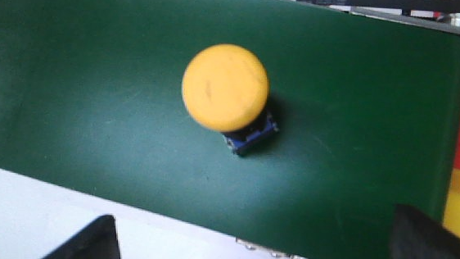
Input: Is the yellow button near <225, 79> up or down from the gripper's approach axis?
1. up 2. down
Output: 1
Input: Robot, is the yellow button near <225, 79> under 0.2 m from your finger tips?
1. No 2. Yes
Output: 2
